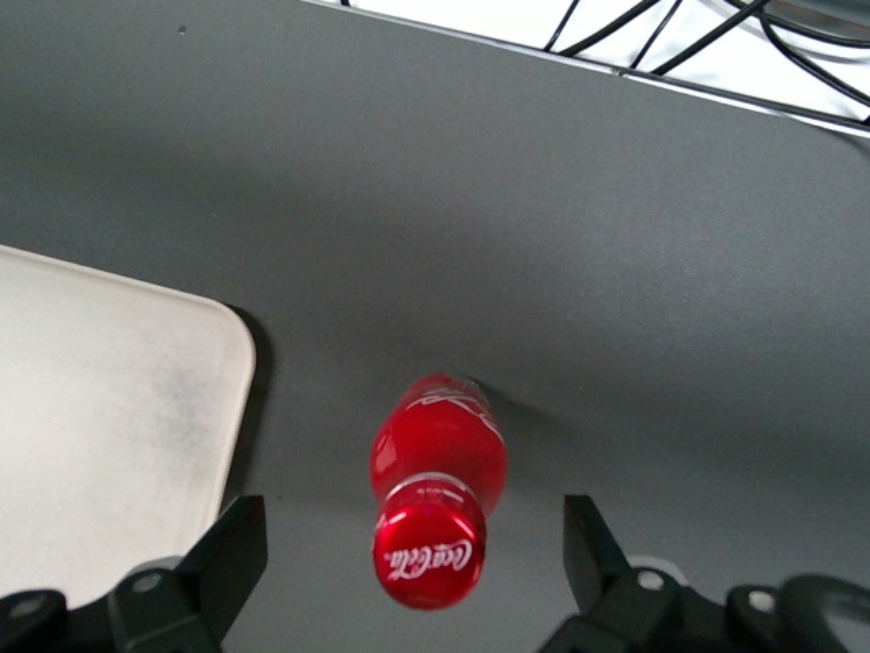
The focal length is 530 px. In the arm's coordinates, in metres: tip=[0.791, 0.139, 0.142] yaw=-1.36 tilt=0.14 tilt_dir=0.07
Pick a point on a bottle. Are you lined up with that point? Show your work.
Bottle: pixel (439, 456)
Going straight down, the gripper lands at: (408, 507)
Error right in the image ≈ 0.010 m
Error up in the image ≈ 0.013 m
Image right, in the arm's axes = (cos(yaw), sin(yaw)) = (cos(-1.36), sin(-1.36)) = (0.209, -0.978)
Image up, in the arm's axes = (-sin(yaw), cos(yaw)) = (0.978, 0.209)
Move = error right * image right + error up * image up = 0.010 * (0.209, -0.978) + 0.013 * (0.978, 0.209) = (0.015, -0.007) m
New position = tip + move = (0.791, 0.139) + (0.015, -0.007) = (0.806, 0.132) m
Length of the move = sqrt(0.015^2 + (-0.007)^2) = 0.017 m
Lined up (within 0.02 m)? 0.017 < 0.02, so yes
